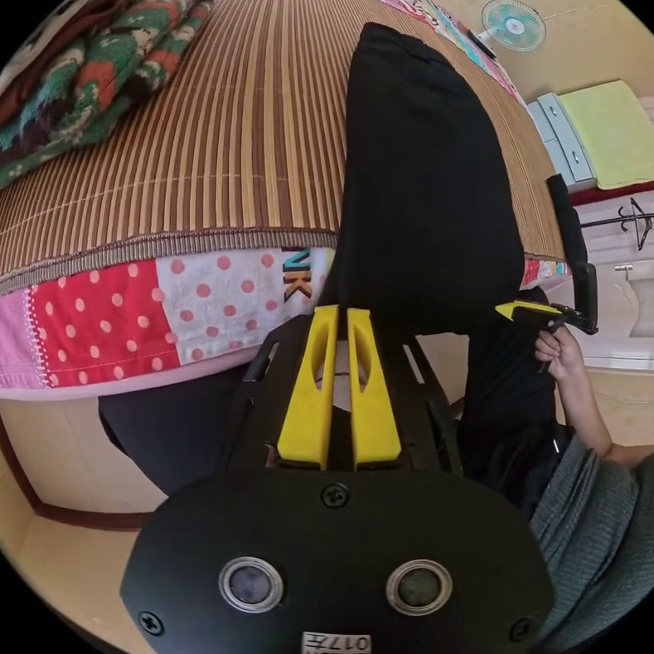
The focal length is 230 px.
camera range to the spot at (161, 252) (mm) = 118
the spot at (367, 414) camera range (mm) = 72
the spot at (508, 161) depth from viewpoint (mm) = 354
the spot at (508, 161) to the spot at (332, 190) dist (mm) = 538
farther from lens, the spot at (332, 190) or the spot at (174, 207) = spot at (332, 190)
sensor-to-spot at (217, 247) distance (mm) = 132
